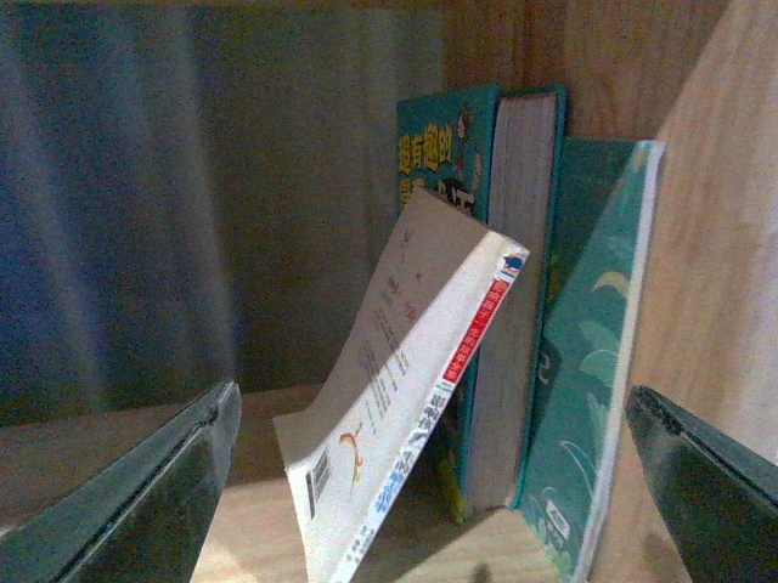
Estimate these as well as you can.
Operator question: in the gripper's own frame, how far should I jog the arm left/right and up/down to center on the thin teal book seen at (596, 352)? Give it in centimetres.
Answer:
8.6 centimeters to the right, 6.3 centimeters down
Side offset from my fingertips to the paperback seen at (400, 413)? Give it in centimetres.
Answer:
0.3 centimeters to the left
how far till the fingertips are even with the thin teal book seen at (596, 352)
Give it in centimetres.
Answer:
10.1 centimeters
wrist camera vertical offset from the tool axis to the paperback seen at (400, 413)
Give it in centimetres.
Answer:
9.1 centimeters down
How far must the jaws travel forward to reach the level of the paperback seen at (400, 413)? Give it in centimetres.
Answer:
9.2 centimeters
